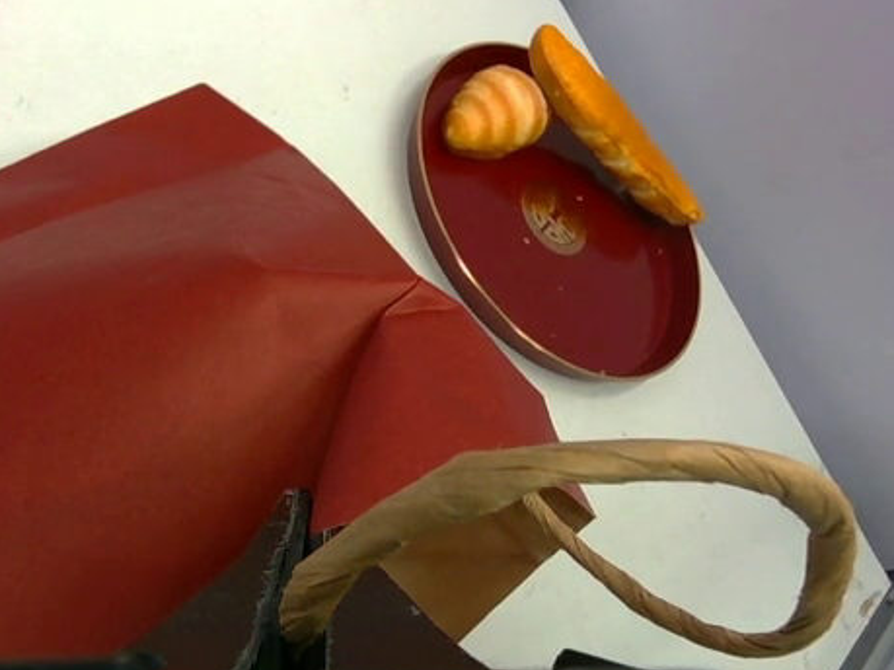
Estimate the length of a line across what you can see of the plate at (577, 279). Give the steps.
Physical size ≈ 28.2 cm
Opposite edges: (423, 97), (668, 366)
Size in the image = √((668 − 423)² + (366 − 97)²) = 364 px
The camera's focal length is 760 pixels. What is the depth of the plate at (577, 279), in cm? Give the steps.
Depth = focal length × physical size ÷ size in the image = 760 × 28.2 ÷ 364 = 58.9 cm
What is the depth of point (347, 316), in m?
0.167
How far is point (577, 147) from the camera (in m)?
0.650
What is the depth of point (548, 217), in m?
0.616
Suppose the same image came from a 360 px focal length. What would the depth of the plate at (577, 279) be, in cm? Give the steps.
Depth = focal length × physical size ÷ size in the image = 360 × 28.2 ÷ 364 = 27.9 cm
